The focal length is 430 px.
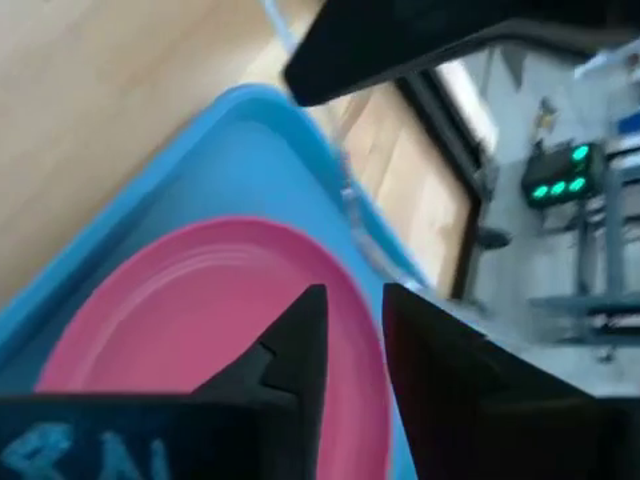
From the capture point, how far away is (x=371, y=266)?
39.6 centimetres

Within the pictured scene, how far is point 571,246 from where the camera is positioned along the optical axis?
342.6 cm

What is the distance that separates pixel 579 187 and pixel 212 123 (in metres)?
3.46

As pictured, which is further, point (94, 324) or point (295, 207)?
point (295, 207)

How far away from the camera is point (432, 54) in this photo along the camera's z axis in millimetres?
108

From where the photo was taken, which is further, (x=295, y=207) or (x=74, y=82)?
(x=295, y=207)

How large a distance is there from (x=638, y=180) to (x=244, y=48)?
4.05 m

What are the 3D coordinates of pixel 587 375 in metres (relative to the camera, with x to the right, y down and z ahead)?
(2.261, 1.146, 3.702)

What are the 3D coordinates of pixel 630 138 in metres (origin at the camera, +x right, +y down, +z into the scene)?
(2.589, -0.852, 3.671)

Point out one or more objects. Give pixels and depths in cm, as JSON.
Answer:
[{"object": "plate", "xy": [202, 320], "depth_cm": 24.9}]

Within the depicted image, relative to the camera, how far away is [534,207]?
11.143 feet

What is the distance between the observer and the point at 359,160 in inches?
16.23

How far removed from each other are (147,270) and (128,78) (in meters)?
0.12

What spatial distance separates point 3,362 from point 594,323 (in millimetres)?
3921

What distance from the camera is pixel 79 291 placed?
212 mm

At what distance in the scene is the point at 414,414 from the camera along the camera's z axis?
0.08 meters

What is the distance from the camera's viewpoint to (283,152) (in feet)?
1.11

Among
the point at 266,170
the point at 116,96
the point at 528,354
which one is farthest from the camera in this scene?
the point at 528,354
